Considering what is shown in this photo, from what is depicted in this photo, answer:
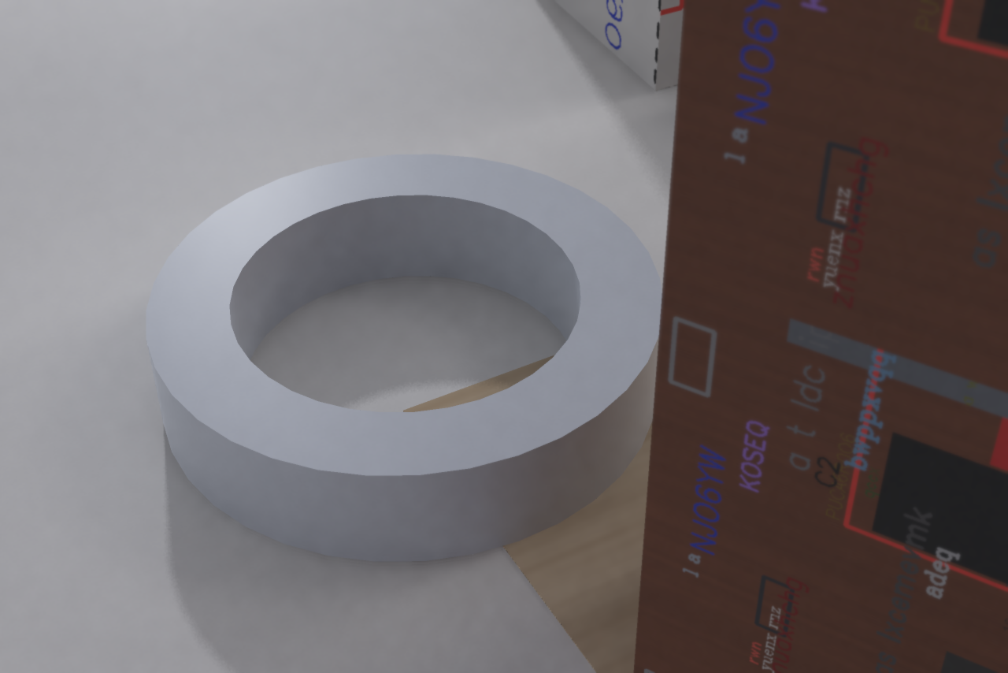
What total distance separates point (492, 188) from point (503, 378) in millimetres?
48

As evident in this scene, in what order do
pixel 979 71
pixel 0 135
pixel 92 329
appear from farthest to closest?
pixel 0 135, pixel 92 329, pixel 979 71

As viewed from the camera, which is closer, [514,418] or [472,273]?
[514,418]

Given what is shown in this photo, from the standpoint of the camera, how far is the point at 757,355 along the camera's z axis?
20.7cm

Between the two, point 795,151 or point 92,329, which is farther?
point 92,329

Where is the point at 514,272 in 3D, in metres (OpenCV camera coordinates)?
(0.003, -0.015, 0.364)

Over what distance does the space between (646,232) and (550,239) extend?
0.050 m

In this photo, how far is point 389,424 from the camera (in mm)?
299

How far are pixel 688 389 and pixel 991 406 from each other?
4.4 centimetres

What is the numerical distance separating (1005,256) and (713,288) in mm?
40

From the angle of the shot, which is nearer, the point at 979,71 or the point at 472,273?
the point at 979,71

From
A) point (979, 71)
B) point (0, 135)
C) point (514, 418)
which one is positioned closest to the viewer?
point (979, 71)

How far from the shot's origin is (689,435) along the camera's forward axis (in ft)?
0.732

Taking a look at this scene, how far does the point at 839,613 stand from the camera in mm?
228

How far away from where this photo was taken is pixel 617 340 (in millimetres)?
318

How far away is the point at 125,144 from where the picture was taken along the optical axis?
0.423 m

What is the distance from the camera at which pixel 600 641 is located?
0.288 metres

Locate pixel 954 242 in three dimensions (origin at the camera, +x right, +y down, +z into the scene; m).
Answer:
(0.053, -0.011, 0.181)

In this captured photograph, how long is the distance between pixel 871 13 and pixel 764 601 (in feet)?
0.330

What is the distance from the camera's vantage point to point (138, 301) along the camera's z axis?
369 mm

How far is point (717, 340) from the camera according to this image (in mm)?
210

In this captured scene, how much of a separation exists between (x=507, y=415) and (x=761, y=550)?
83 millimetres

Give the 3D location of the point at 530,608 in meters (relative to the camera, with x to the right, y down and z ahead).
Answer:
(0.005, 0.053, 0.294)
